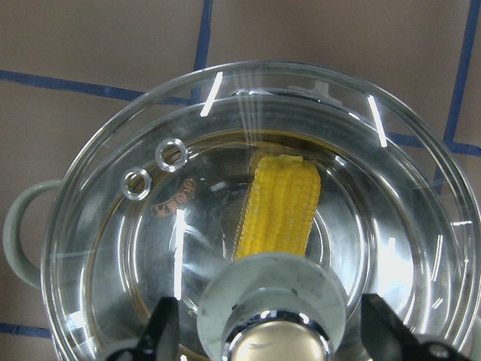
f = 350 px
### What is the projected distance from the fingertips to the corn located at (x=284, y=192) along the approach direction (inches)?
3.1 inches

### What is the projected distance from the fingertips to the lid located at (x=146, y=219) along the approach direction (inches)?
3.8 inches

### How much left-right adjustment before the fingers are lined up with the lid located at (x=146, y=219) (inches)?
3.3 inches to the left

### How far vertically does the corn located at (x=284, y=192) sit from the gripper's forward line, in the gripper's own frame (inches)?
1.7 inches up

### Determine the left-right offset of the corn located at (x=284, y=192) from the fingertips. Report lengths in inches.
0.6 inches to the right

